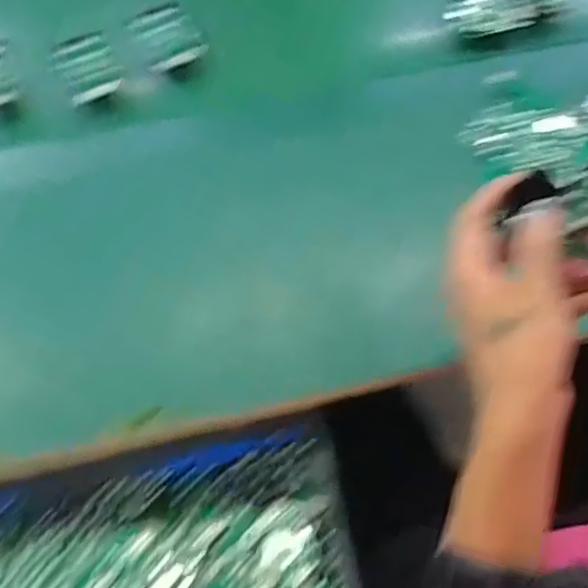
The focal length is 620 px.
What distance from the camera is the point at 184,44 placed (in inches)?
25.06

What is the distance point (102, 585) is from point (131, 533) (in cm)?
4.2

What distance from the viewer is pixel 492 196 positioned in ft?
1.216

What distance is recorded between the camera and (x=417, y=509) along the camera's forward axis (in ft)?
2.184

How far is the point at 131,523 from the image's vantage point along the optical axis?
53.2 centimetres

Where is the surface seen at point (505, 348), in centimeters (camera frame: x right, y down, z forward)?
(11.1, 2.8, 31.9)

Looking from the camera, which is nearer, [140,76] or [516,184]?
[516,184]

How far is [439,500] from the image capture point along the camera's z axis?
665mm

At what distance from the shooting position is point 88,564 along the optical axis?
51.4cm

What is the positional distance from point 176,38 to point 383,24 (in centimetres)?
35.3

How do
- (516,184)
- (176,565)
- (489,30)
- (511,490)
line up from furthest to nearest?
(489,30) > (176,565) > (516,184) > (511,490)

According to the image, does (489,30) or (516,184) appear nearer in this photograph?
(516,184)

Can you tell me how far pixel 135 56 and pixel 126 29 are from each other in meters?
0.027

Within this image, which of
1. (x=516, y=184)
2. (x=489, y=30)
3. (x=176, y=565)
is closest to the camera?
(x=516, y=184)

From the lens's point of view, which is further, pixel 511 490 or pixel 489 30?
pixel 489 30

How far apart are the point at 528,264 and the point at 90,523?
40.7 centimetres

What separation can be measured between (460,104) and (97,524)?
0.515 m

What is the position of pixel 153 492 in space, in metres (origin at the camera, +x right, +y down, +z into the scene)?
(-0.119, 0.168, 0.546)

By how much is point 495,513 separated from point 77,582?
354mm

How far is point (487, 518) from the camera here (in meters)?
0.309

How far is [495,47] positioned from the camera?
606 millimetres

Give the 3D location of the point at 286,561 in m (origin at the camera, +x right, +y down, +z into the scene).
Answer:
(-0.005, 0.216, 0.512)

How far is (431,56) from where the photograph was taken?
0.615 metres
